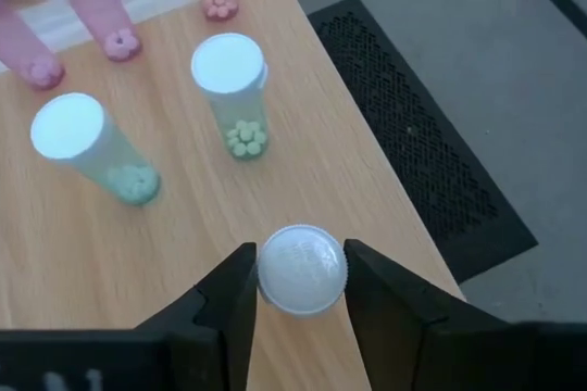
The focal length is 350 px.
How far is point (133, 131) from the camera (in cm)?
19.1
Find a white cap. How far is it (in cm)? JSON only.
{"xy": [301, 264], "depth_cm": 10.0}
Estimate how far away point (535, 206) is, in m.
1.111
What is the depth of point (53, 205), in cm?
18.1
